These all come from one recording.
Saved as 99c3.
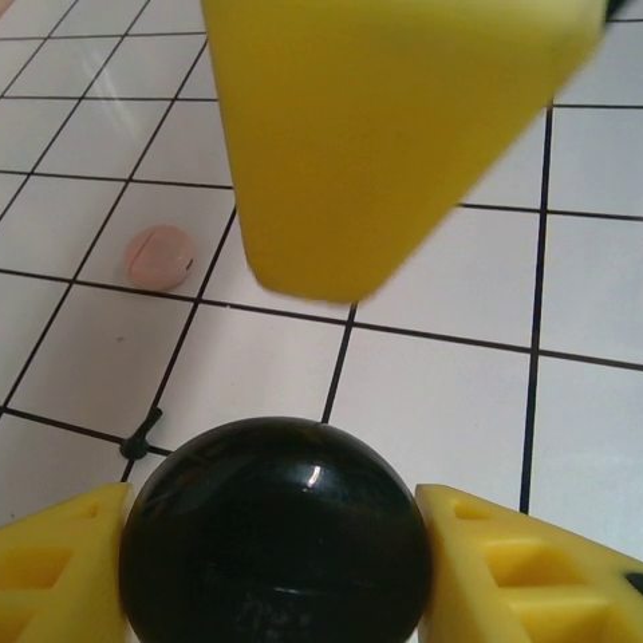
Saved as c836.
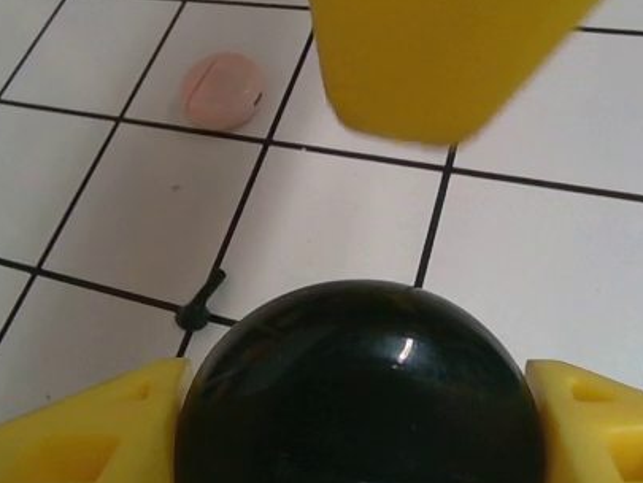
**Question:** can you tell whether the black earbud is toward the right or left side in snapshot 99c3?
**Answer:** left

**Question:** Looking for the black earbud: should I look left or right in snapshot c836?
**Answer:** left

